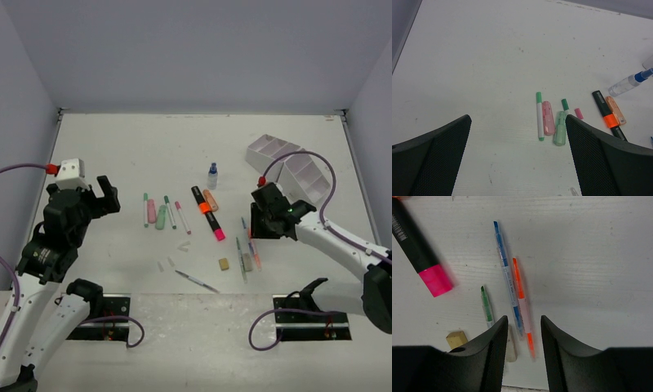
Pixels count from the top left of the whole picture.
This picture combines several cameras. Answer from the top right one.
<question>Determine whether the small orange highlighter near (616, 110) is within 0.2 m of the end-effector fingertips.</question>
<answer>No.</answer>
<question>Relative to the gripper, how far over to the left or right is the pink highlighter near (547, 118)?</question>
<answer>0.065 m right.</answer>
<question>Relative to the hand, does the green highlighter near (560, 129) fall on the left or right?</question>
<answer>Right.</answer>
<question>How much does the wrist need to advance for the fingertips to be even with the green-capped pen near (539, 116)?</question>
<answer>0.151 m.</answer>
